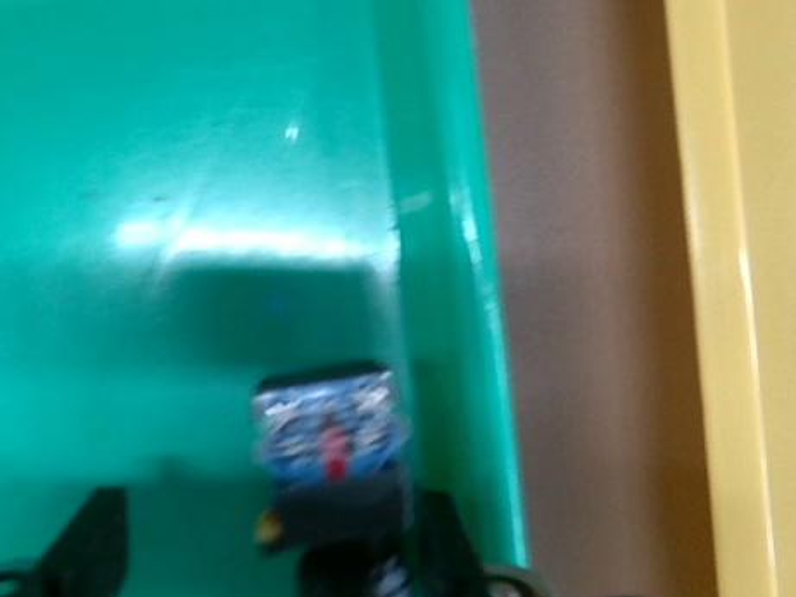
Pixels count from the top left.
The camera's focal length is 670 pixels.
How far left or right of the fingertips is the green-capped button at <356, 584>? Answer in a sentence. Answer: With respect to the gripper tips, the lateral displacement of the green-capped button at <356, 584> is 0.019 m right.
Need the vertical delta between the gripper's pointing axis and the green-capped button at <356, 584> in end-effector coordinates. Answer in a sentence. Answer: In the tool frame, the up-or-down offset from the tool line to the green-capped button at <356, 584> is 0.015 m down.
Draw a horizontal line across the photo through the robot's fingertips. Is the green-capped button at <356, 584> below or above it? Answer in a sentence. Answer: The green-capped button at <356, 584> appears below the robot's fingertips in the photo.
